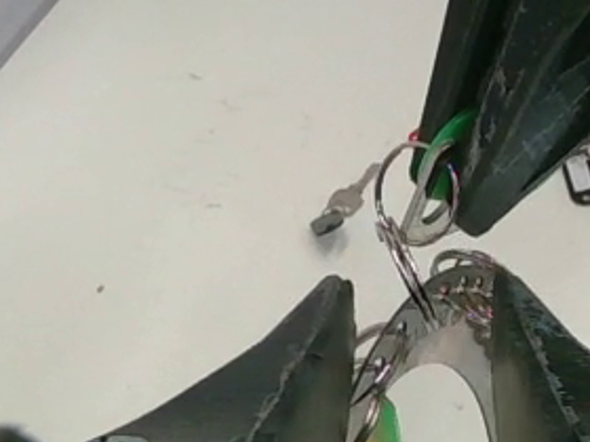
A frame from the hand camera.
Prompt: Would you say the spot at pixel (323, 346) is behind the spot at pixel (274, 104), depth-wise, from the camera's view?
Response: No.

Prompt: Would you say the spot at pixel (479, 106) is behind the spot at pixel (378, 87), depth-wise, from the camera's view?
Response: No.

Prompt: Would you say the spot at pixel (222, 163) is behind the spot at pixel (588, 68), depth-wise, from the camera's view?
Response: Yes.

Prompt: Measure how far the spot at pixel (323, 346) and the spot at pixel (165, 232) are from each other.
Response: About 54.5 centimeters.

